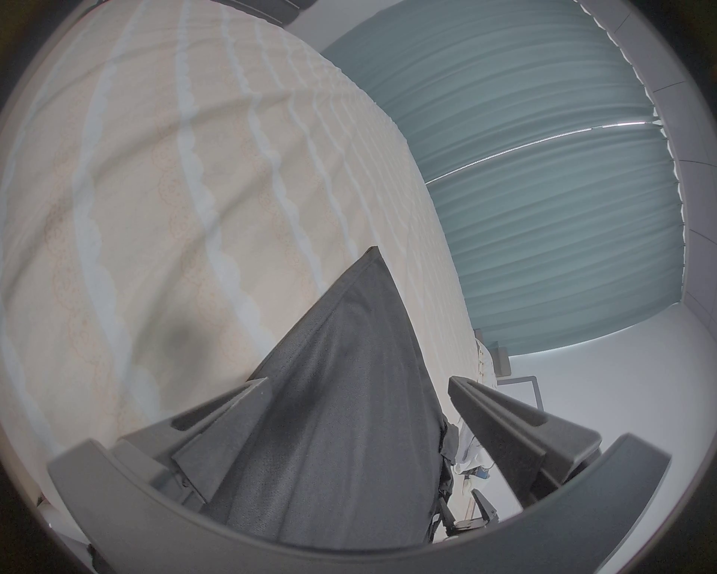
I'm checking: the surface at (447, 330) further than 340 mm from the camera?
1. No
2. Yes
2
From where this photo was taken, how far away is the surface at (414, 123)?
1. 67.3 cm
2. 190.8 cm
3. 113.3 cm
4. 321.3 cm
3
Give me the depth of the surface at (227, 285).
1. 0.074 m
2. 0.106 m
2
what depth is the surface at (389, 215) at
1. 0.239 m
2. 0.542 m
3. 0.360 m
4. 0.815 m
3
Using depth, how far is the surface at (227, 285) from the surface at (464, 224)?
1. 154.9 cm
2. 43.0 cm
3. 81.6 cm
1
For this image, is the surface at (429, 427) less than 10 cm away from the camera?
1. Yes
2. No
2
